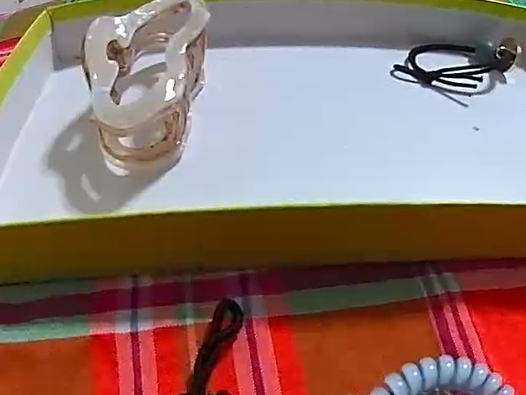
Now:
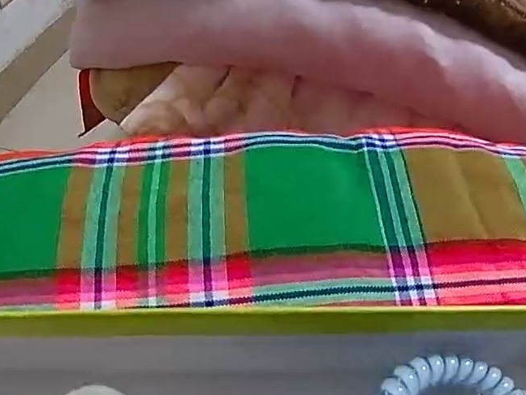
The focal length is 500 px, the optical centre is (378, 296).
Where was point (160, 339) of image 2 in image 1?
[203, 0]
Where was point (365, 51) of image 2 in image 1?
out of view
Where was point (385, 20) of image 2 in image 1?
out of view
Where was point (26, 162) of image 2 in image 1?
out of view
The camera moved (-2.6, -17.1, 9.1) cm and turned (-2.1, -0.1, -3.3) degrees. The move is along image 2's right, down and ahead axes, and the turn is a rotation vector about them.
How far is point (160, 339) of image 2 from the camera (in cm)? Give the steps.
Match in image 1: (203, 0)
Lens distortion: too large to triangulate
Depth: about 11.2 cm
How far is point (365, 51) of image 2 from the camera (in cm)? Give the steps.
Match in image 1: out of view, so can't triangulate
Depth: about 27.1 cm
